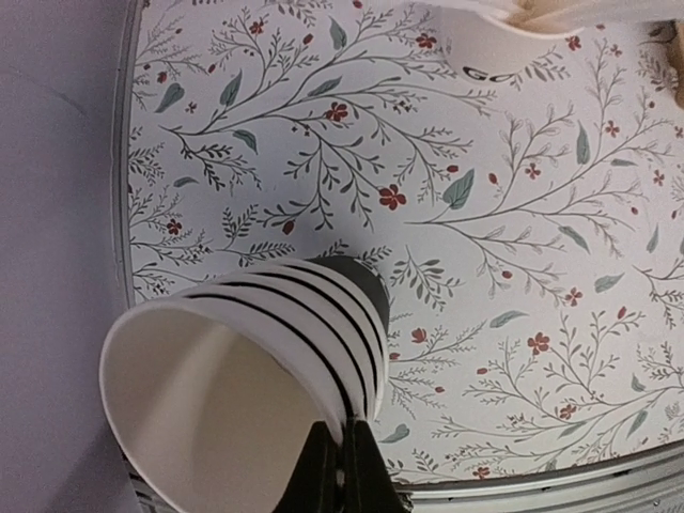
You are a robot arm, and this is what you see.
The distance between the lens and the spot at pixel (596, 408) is 25 cm.
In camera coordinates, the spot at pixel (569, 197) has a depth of 24 cm.
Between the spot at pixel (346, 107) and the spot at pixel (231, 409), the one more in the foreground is the spot at pixel (231, 409).
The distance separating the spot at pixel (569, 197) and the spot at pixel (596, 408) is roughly 19 cm.
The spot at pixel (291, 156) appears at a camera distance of 27 cm.
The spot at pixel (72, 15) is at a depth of 24 cm.
